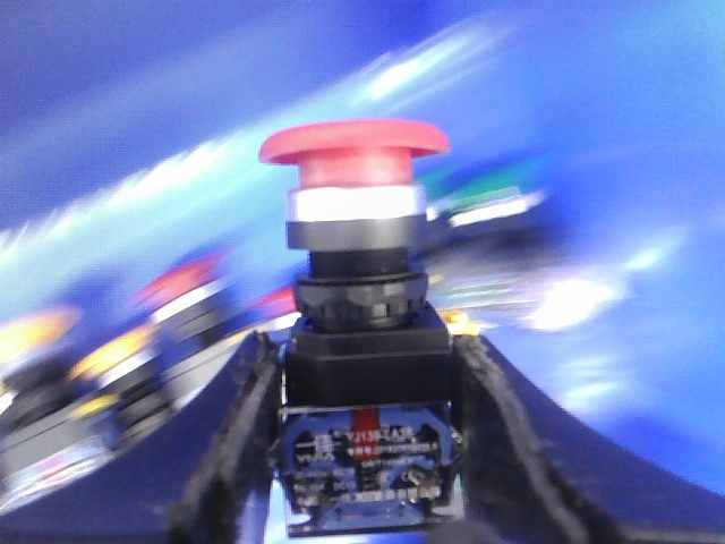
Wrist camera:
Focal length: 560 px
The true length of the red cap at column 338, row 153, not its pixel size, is 0.04 m.
